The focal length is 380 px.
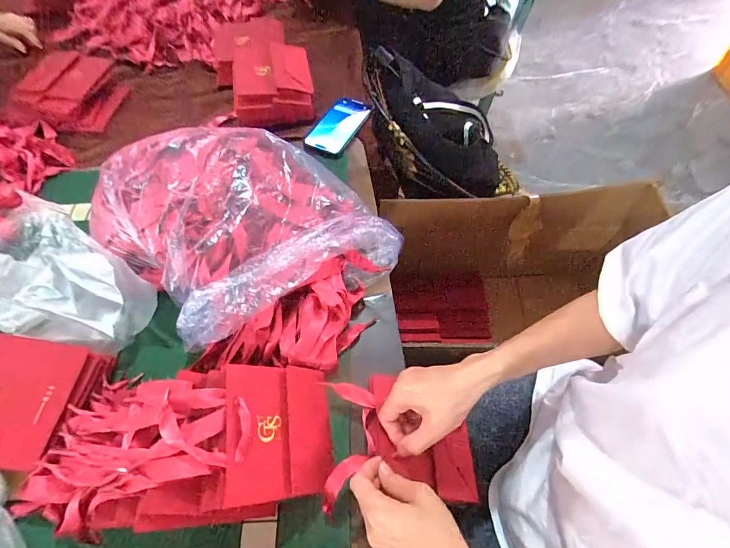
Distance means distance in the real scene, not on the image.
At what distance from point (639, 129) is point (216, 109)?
55.57 inches

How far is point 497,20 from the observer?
1.010 m

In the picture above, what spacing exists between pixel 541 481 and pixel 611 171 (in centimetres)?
123.7

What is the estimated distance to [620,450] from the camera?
29.5 centimetres

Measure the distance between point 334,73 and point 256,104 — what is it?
44.1 centimetres

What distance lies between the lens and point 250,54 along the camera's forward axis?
799 mm

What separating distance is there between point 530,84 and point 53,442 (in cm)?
173.6

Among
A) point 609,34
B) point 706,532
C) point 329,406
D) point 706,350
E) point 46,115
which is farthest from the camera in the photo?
point 609,34

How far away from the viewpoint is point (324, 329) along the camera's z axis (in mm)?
493

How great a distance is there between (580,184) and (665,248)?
107.9 centimetres

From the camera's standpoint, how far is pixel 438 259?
0.979 m

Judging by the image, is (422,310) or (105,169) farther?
(422,310)

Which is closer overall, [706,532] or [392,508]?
[706,532]

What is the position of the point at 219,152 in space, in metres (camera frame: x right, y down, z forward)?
(-0.195, -0.161, 0.510)

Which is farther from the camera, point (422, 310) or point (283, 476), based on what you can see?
point (422, 310)

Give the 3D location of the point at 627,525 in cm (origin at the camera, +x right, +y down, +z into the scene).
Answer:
(19.4, 18.6, 27.2)

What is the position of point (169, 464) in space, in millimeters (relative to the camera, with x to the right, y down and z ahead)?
(-188, 183, 359)

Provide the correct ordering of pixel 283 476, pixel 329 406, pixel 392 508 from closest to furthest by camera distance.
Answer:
pixel 392 508 → pixel 283 476 → pixel 329 406

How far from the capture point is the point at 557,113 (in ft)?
4.479

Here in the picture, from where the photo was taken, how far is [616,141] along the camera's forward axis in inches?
51.91

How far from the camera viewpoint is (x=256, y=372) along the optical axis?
0.430 metres

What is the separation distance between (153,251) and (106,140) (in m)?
0.454

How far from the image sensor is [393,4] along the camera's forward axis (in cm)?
89.3
